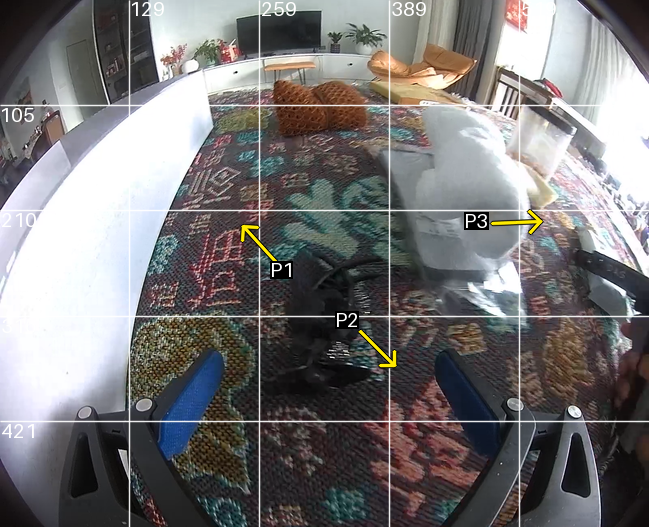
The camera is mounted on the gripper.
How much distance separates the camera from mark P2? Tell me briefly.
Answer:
Roughly 12.6 centimeters.
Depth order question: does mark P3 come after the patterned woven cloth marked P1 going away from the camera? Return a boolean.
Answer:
true
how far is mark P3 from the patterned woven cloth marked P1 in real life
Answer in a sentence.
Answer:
It comes to 31.3 centimeters.
